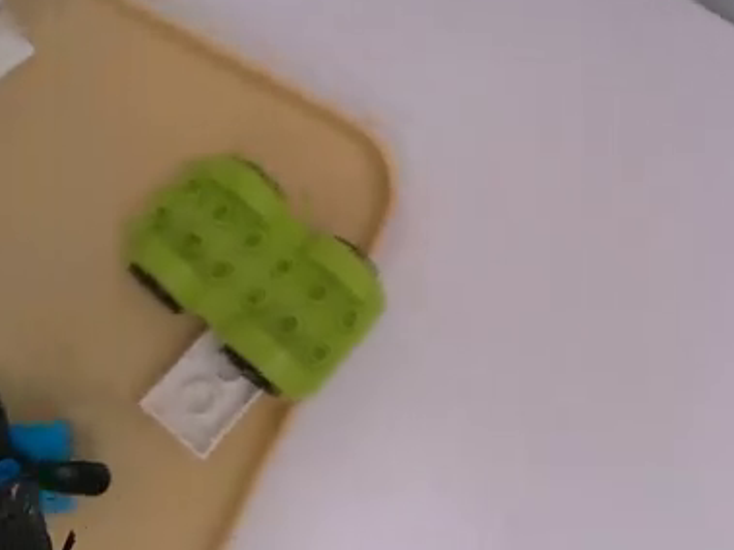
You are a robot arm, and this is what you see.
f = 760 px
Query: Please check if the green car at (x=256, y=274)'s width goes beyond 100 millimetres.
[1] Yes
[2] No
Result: 2
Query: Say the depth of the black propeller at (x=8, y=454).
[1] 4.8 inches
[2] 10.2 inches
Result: 2
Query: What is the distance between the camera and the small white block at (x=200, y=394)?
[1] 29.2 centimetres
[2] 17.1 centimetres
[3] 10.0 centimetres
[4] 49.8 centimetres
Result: 1
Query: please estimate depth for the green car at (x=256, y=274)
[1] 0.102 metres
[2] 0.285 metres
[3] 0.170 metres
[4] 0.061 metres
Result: 2
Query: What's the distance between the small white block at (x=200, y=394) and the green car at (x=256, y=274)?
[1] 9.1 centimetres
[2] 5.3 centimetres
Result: 2
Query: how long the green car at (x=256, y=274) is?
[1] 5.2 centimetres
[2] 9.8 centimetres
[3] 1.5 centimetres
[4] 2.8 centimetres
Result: 2
